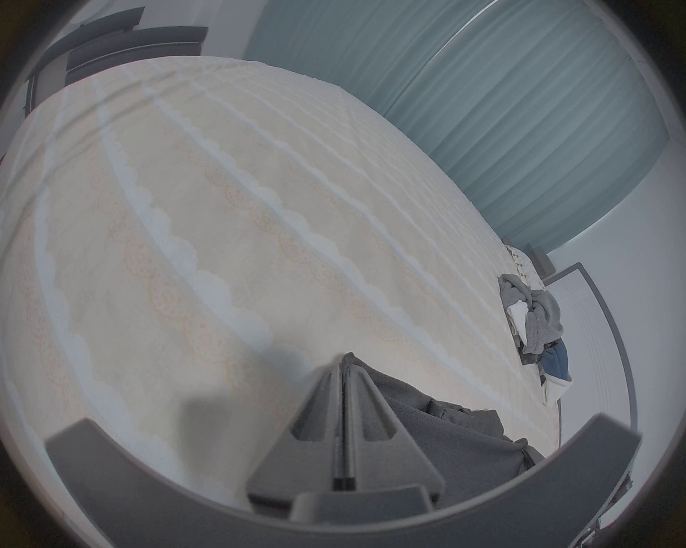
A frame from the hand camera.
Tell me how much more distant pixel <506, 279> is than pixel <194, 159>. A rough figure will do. 283 mm
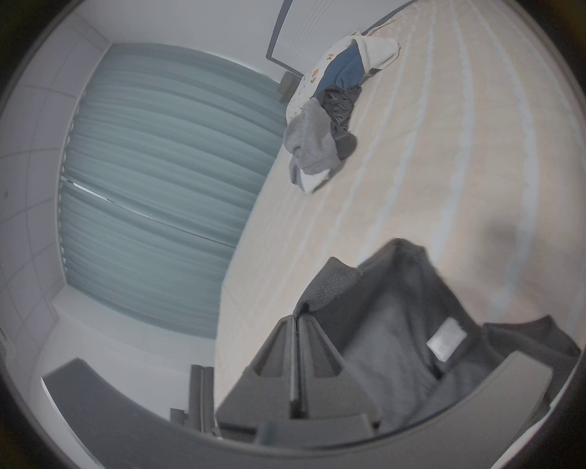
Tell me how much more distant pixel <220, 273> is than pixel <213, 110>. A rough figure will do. 558 mm
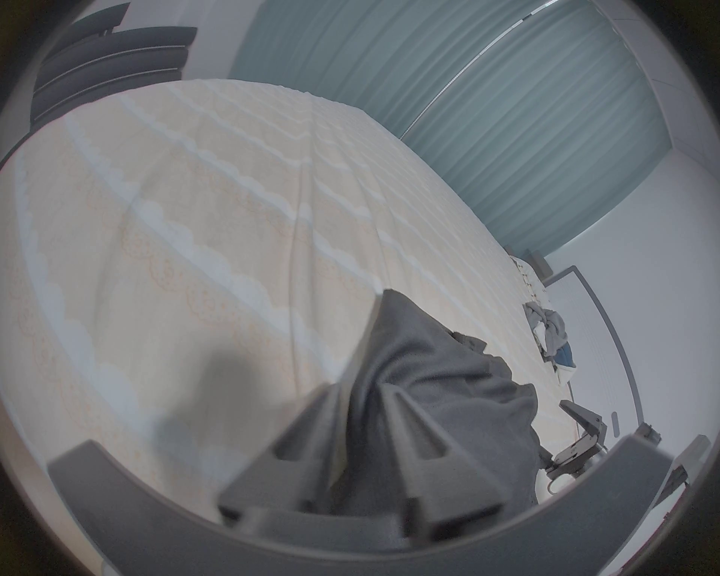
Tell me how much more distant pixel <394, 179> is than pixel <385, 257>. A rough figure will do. 169 mm
